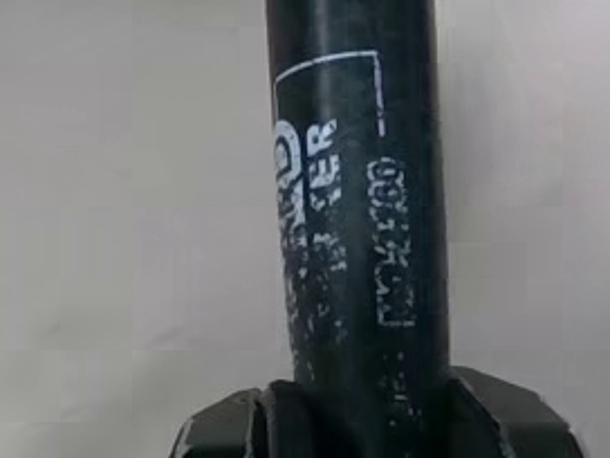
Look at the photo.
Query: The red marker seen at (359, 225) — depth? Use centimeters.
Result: 8.7 cm
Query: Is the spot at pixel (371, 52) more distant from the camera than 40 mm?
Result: yes
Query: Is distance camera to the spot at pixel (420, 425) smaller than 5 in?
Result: yes
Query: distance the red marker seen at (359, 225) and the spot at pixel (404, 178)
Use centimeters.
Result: 0.6 cm
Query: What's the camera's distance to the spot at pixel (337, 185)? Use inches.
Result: 3.4 in
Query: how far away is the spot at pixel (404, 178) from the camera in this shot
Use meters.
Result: 0.088 m
